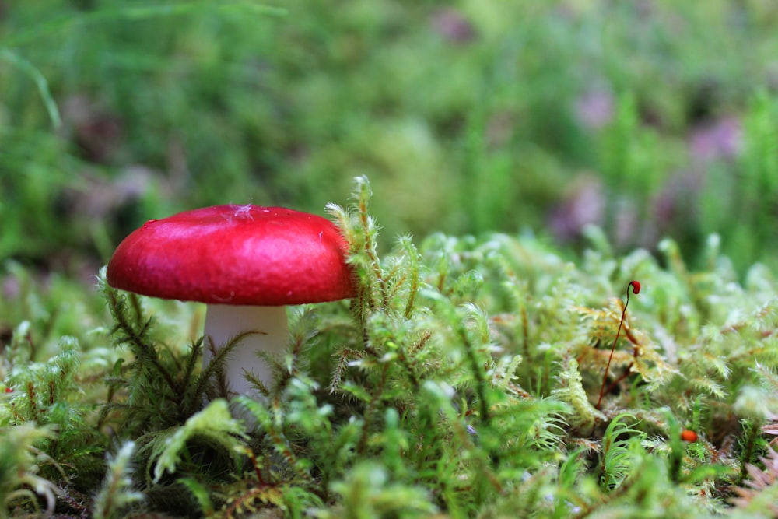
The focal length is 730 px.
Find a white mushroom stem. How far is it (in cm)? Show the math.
Position in the image: (249, 344)
Opposite edges: (240, 306), (254, 395)
Size in pixels = √((254 - 240)² + (395 - 306)²) = 90 px
True size ≈ 1.9 cm
Distance from the camera = focal length × true size / size in pixels = 730 × 1.9 / 90 = 15.4 cm
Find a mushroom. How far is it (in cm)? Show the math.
Position in the image: (237, 275)
Opposite edges: (109, 263), (352, 284)
Size in pixels = √((352 - 109)² + (284 - 263)²) = 244 px
True size ≈ 4.5 cm
Distance from the camera = focal length × true size / size in pixels = 730 × 4.5 / 244 = 13.5 cm
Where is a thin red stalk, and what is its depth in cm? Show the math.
Position in the image: (615, 340)
Opposite edges: (597, 407), (634, 281)
Size in pixels = √((634 - 597)² + (407 - 281)²) = 131 px
True size ≈ 2.8 cm
Distance from the camera = focal length × true size / size in pixels = 730 × 2.8 / 131 = 15.6 cm
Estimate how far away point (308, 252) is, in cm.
13.5
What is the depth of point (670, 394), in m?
0.166
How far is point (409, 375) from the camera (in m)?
0.141
